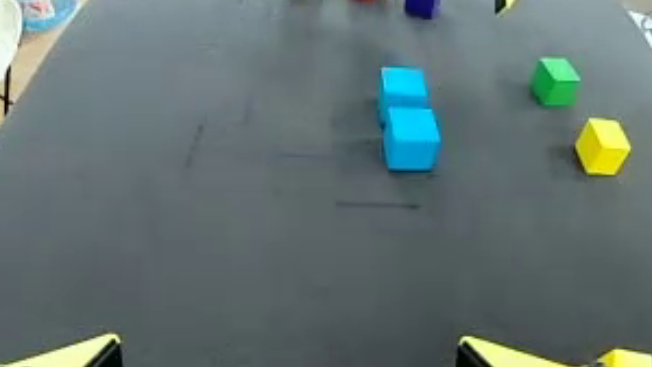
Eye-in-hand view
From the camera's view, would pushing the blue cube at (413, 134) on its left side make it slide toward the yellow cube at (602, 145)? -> Yes.
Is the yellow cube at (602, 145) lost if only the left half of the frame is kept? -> Yes.
